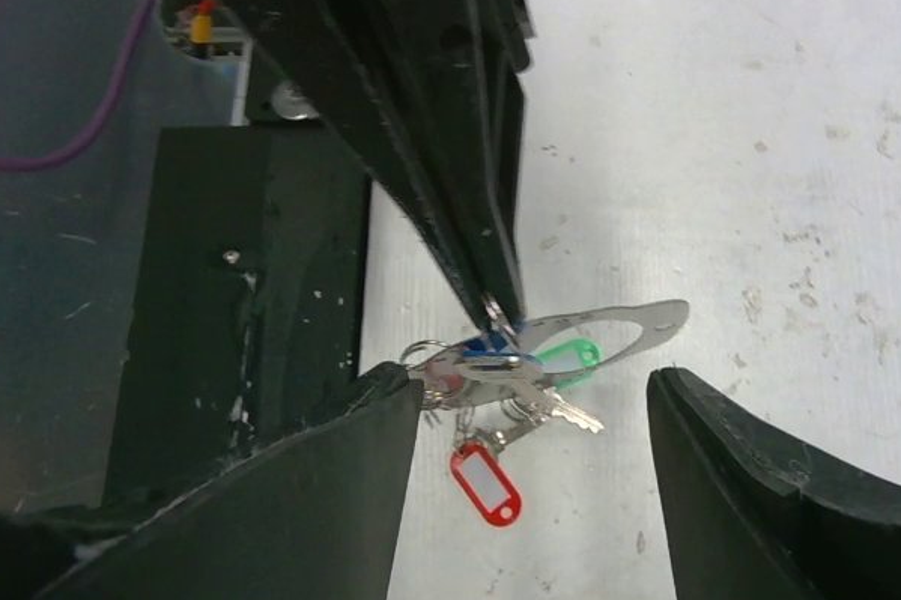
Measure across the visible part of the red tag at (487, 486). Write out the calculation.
Real size: about 4.9 cm
Edges: (459, 447), (512, 521)
Apparent size = sqrt((512 - 459)^2 + (521 - 447)^2) = 91 px
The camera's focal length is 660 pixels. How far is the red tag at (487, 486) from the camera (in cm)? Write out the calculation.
Depth = focal length * real size / apparent size = 660 * 4.9 / 91 = 35.5 cm
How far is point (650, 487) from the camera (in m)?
0.354
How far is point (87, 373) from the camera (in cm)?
37.6
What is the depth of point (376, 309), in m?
0.384
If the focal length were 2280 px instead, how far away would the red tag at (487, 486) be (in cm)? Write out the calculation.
Depth = focal length * real size / apparent size = 2280 * 4.9 / 91 = 122.8 cm
